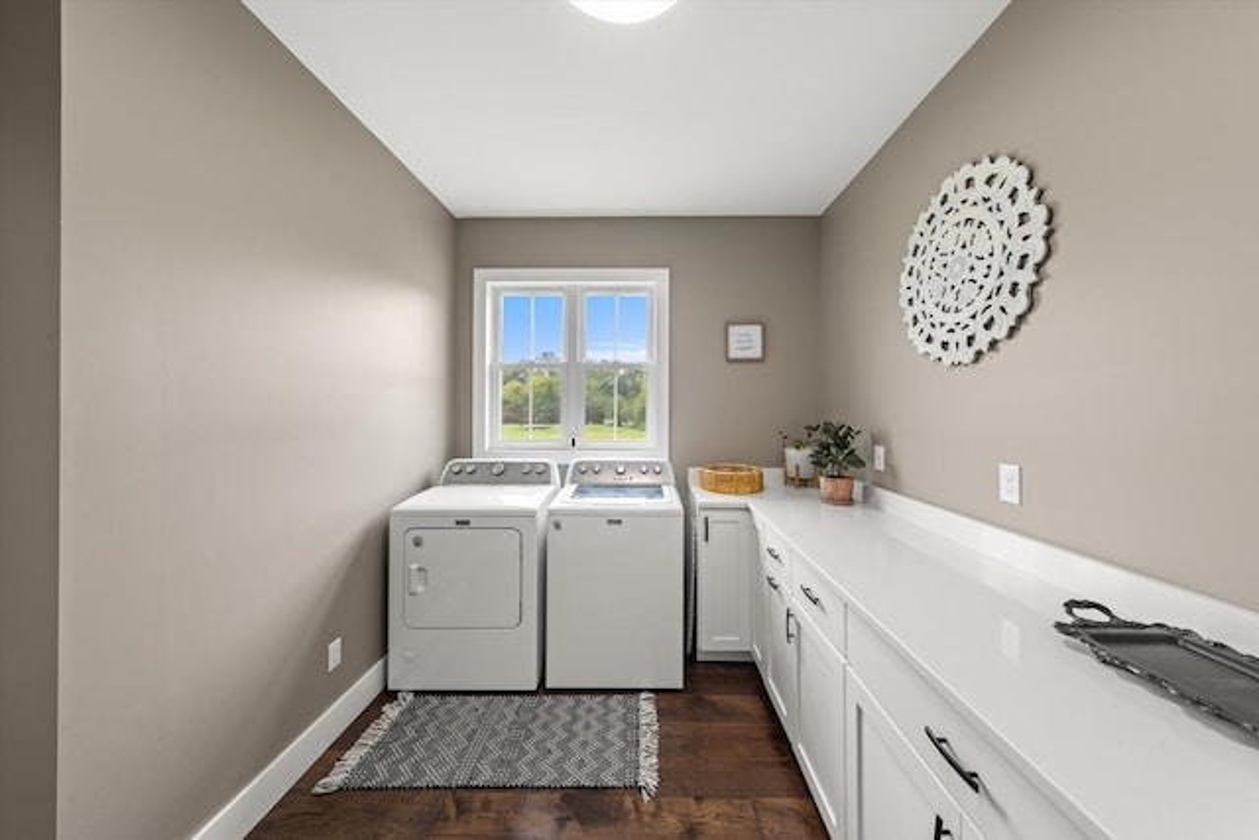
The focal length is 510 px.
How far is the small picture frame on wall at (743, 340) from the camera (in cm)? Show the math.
Opposite edges: (725, 342), (765, 342)
Actual size ≈ 24.7 cm
Apparent size = 765 − 725 = 40 px
Distance from the camera = focal length × actual size ÷ apparent size = 510 × 24.7 ÷ 40 = 314.9 cm
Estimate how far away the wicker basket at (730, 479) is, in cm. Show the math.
Opposite edges: (698, 479), (763, 479)
Actual size ≈ 35.1 cm
Apparent size = 763 − 698 = 65 px
Distance from the camera = focal length × actual size ÷ apparent size = 510 × 35.1 ÷ 65 = 275.4 cm
